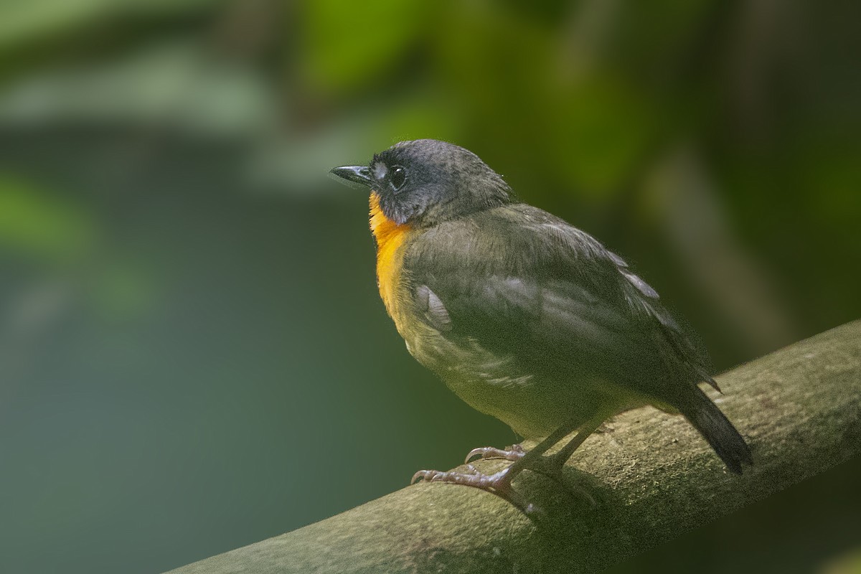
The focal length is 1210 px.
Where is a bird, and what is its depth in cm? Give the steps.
Position in the image: (524, 311)
Endpoints: (337, 167), (740, 470)
Apparent size = sqrt((740 - 337)**2 + (470 - 167)**2) = 504 px
True size ~ 12.3 cm
Depth = focal length * true size / apparent size = 1210 * 12.3 / 504 = 29.5 cm
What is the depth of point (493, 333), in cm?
29.0
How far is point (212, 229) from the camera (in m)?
0.33
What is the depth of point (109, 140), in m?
0.32
